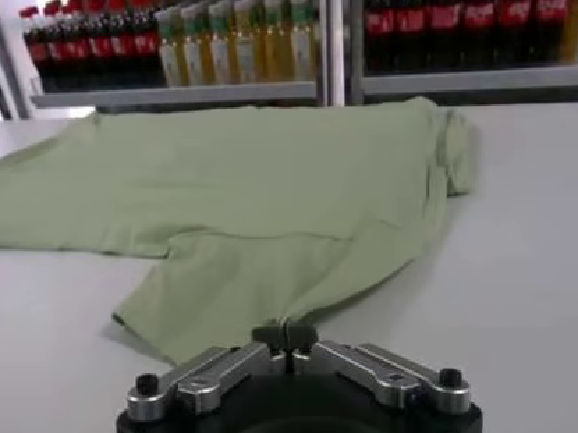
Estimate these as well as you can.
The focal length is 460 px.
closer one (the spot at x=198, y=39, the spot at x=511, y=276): spot at x=511, y=276
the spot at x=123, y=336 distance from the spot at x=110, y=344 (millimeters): 9
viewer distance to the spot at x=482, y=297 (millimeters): 291
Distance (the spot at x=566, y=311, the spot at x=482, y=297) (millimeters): 46
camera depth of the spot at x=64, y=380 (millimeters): 256
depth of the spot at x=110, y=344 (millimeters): 281
